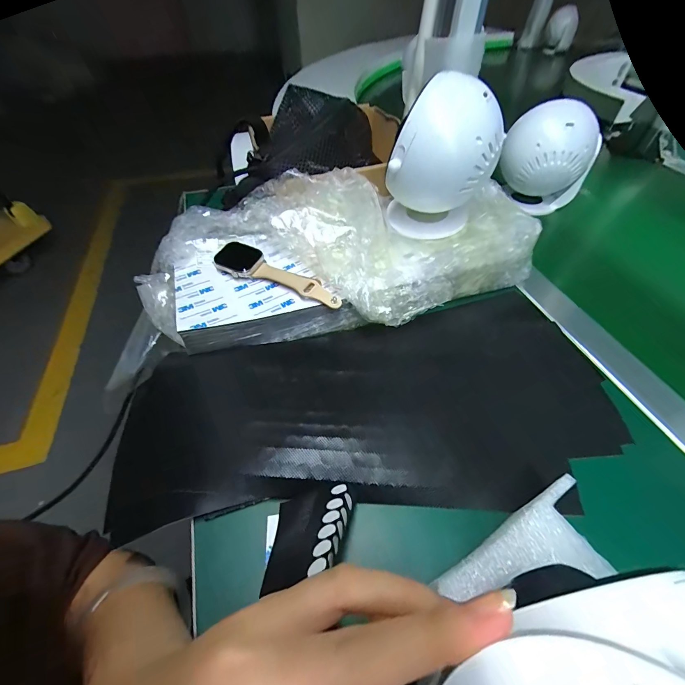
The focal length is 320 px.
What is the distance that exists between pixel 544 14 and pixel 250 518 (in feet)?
6.390

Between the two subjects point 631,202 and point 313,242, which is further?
point 631,202

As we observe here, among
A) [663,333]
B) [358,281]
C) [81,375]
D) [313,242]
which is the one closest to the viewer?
[358,281]

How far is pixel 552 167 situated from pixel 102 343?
1630 millimetres

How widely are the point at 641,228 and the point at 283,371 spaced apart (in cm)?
71.9

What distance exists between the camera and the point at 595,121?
15.30 inches

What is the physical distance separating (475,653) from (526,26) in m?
1.951

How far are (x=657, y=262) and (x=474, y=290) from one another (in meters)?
0.525

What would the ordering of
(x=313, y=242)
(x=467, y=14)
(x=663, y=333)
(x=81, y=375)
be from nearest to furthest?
(x=313, y=242)
(x=467, y=14)
(x=663, y=333)
(x=81, y=375)

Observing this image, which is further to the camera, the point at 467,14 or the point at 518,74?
the point at 518,74

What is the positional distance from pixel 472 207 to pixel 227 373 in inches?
12.19

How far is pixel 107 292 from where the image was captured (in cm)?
140.6

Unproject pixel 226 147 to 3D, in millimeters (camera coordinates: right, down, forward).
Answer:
(-201, -336, 560)

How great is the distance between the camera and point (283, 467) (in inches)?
8.77

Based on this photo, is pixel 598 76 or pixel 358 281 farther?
pixel 598 76

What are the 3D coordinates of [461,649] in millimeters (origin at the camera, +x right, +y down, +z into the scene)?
(31, 81, 85)

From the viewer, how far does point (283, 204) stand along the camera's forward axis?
0.319 m

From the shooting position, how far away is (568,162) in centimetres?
39.8

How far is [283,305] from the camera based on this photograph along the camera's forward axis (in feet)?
0.947

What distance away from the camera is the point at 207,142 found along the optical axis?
1.778 ft

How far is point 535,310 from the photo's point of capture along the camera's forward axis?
0.322m

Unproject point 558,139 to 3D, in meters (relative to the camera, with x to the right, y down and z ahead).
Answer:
(0.260, -0.244, 0.390)

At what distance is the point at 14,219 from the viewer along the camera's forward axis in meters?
1.443
